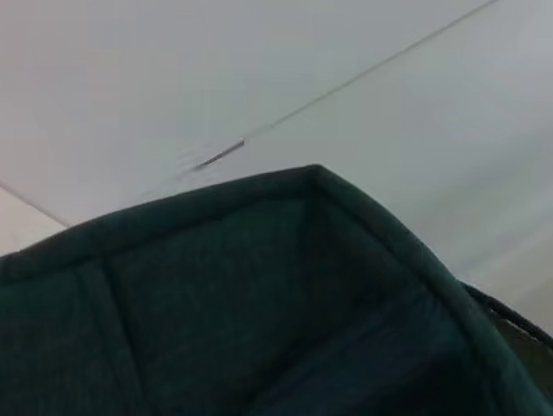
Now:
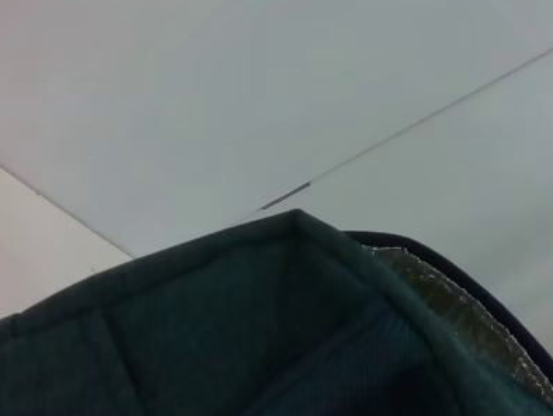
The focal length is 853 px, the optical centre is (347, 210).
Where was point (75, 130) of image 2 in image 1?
out of view
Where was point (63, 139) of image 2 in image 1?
out of view
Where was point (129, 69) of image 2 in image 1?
[36, 24]
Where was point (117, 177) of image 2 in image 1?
[30, 139]
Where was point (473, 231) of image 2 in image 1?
[407, 191]
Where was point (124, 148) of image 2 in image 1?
[35, 108]
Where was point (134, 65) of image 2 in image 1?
[40, 20]
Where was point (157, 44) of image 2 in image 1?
out of view
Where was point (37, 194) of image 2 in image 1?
out of view
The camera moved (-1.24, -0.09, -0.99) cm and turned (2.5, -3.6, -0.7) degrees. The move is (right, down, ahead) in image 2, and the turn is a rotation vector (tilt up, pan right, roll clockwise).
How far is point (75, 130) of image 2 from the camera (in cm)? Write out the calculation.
In image 1: out of view, so can't triangulate
Depth ≈ 49.4 cm
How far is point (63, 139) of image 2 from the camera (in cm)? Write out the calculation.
In image 1: out of view, so can't triangulate
Depth ≈ 49.8 cm
